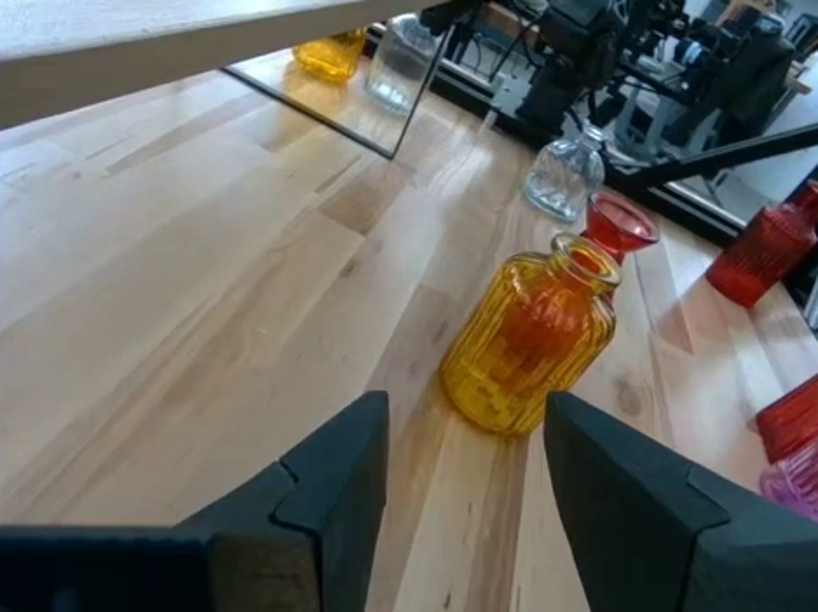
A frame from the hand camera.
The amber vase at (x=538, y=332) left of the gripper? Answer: no
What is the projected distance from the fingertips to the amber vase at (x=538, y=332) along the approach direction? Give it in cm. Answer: In the gripper's forward direction, the gap from the tips to the amber vase at (x=538, y=332) measures 13.6cm.
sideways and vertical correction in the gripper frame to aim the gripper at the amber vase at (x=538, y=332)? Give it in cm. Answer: The sideways and vertical offset from the gripper's axis to the amber vase at (x=538, y=332) is 3.9cm to the right and 3.5cm down.
